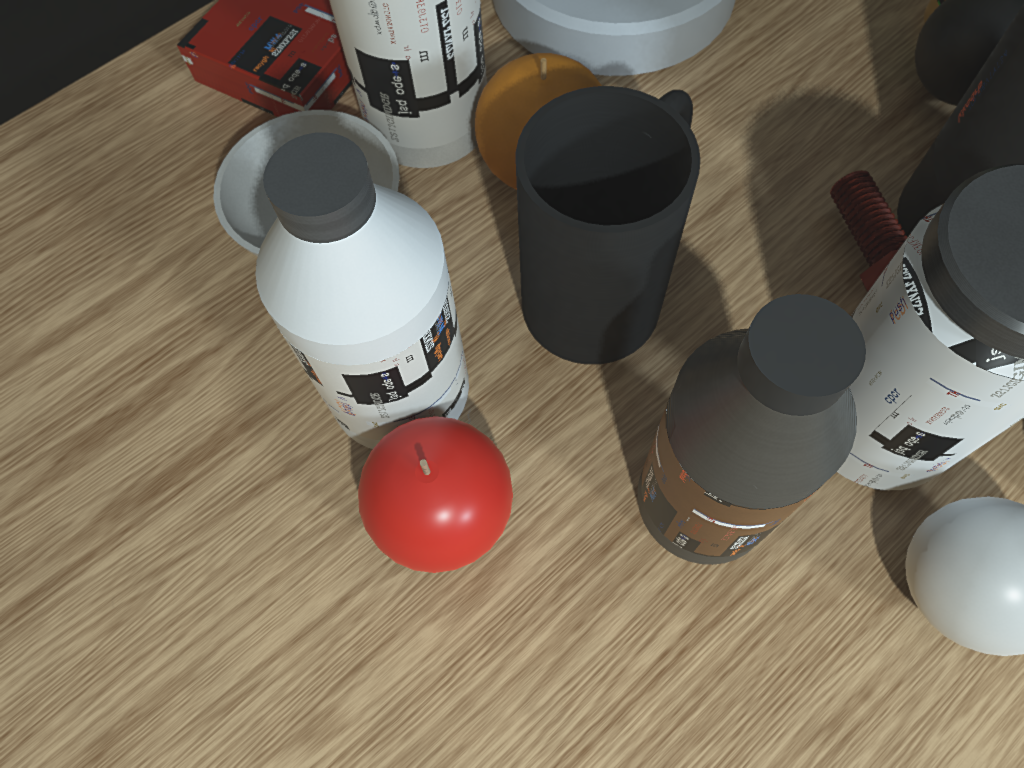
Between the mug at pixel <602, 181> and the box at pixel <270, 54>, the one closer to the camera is the mug.
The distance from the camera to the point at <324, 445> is 36 cm.
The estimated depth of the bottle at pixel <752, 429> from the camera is 23 cm.
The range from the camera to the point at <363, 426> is 33 cm.
